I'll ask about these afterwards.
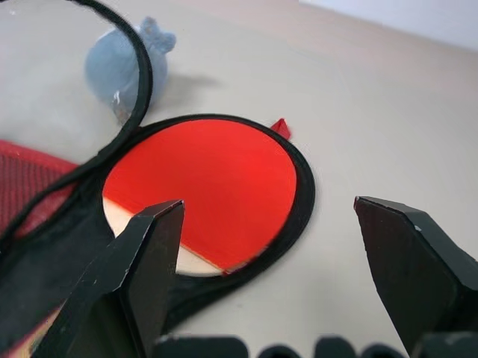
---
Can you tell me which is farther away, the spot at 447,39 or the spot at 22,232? the spot at 447,39
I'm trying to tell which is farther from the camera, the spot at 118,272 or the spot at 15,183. the spot at 15,183
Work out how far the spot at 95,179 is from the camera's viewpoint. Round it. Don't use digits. twenty-three centimetres
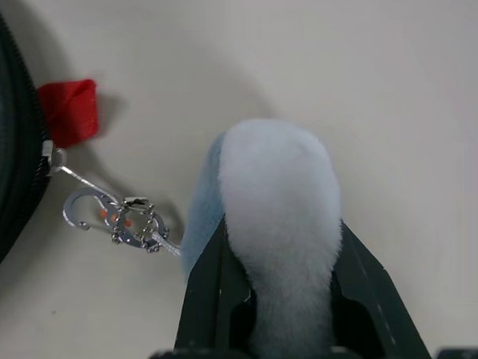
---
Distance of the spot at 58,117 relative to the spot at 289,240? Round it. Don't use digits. eleven centimetres
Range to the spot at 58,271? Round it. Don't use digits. eleven centimetres
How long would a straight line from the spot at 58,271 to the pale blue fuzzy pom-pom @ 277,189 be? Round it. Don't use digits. nine centimetres
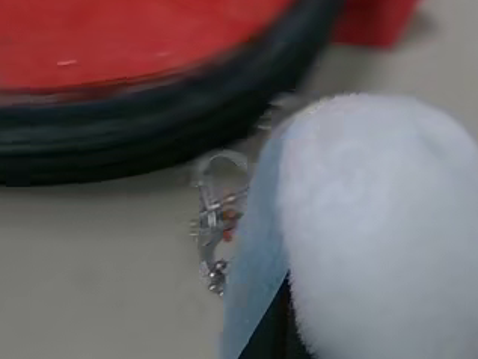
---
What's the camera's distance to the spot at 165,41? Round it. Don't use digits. fifteen centimetres
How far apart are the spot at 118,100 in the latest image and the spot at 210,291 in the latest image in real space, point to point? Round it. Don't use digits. five centimetres
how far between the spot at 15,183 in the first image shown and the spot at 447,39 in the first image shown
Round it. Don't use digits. sixty-five centimetres
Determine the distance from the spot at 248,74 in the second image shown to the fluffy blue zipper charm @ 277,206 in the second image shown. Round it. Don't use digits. eleven centimetres
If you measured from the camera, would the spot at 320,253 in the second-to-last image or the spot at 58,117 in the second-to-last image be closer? the spot at 320,253 in the second-to-last image
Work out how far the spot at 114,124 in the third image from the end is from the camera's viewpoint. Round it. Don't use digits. twenty-nine centimetres
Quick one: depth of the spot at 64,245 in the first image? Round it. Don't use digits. twenty centimetres
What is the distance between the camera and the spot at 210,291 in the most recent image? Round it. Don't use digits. fifteen centimetres
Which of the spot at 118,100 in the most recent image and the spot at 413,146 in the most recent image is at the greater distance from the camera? the spot at 118,100 in the most recent image
